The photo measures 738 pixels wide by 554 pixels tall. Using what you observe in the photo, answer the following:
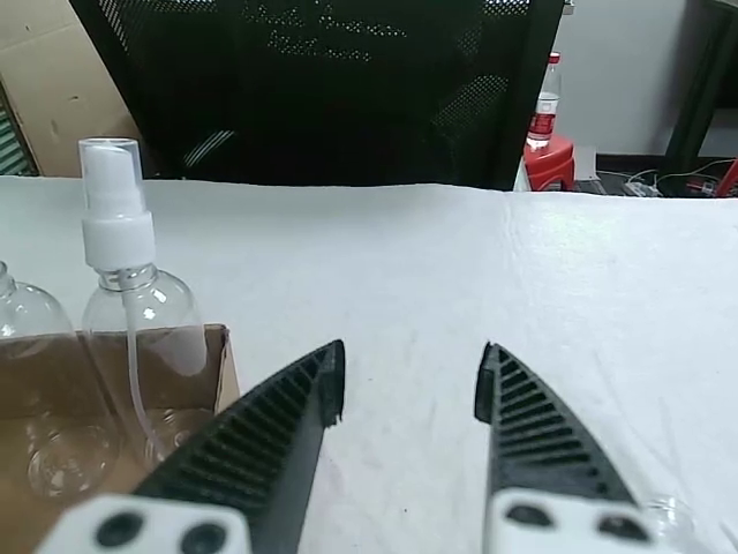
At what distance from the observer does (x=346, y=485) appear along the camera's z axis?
0.232 m

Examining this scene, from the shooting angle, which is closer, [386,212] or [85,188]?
[85,188]

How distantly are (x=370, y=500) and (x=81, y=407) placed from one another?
0.130 meters

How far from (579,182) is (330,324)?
5.316 feet

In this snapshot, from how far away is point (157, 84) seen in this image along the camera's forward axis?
22.04 inches

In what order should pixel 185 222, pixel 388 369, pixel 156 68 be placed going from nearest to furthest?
pixel 388 369 → pixel 185 222 → pixel 156 68

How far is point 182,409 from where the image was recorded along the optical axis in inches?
9.31

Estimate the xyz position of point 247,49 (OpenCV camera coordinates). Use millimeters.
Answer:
(-129, -221, 506)

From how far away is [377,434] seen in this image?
0.253 metres

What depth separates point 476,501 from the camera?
0.740 feet

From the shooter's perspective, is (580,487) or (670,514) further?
(670,514)

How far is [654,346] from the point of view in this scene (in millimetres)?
303

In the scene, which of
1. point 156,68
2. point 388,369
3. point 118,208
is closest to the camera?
point 118,208

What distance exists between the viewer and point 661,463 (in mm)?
241

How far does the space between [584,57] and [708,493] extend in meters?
1.846

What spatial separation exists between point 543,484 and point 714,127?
210.4 centimetres

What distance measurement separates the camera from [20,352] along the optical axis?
0.189m

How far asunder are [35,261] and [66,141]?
893mm

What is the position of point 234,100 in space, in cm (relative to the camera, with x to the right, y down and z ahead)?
(-15.5, -18.6, 55.1)

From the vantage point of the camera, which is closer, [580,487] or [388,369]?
[580,487]

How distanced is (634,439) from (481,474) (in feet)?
0.260

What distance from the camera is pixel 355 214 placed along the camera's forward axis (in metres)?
0.422

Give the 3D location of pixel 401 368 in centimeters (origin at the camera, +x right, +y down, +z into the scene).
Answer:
(1.2, 5.1, 28.7)
